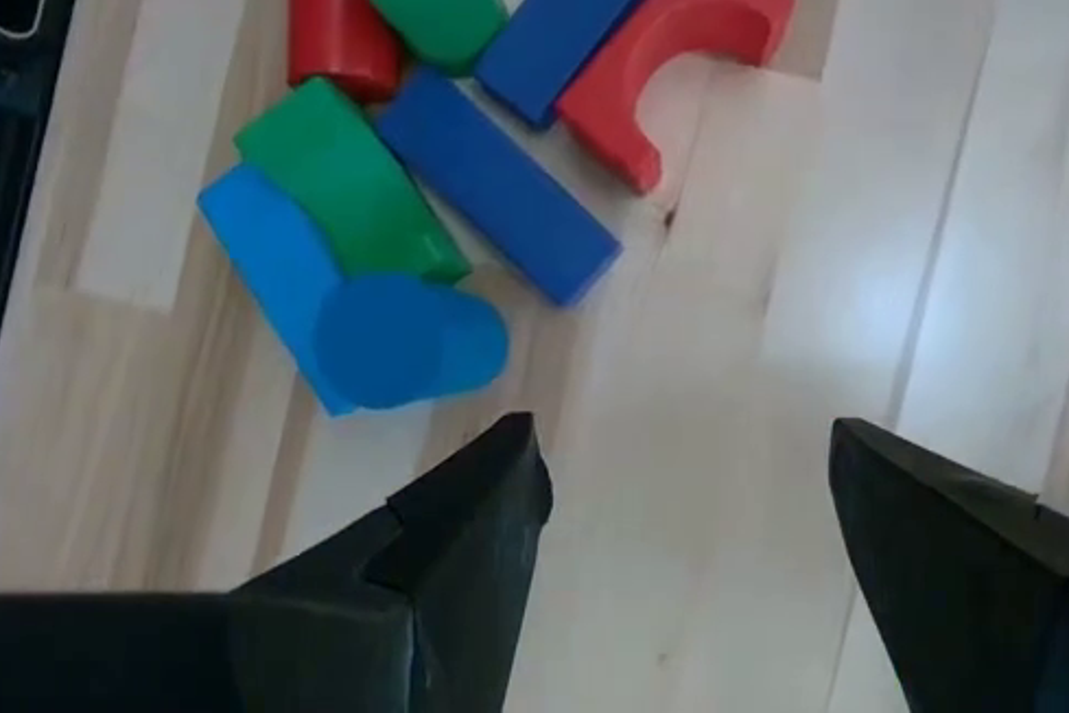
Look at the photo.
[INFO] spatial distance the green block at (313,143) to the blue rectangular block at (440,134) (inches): 1.3
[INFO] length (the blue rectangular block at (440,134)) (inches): 3.0
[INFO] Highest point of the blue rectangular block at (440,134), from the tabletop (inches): 0.6
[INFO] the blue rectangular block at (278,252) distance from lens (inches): 7.9
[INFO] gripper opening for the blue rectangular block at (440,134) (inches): 0.9
